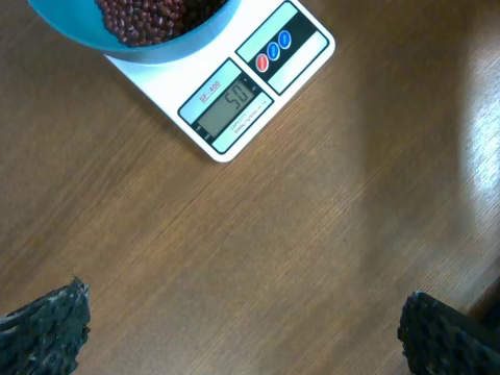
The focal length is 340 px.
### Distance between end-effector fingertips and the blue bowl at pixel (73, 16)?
About 263 millimeters.

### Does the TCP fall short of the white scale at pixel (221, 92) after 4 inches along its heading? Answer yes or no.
Yes.

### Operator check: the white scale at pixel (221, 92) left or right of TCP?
Left.

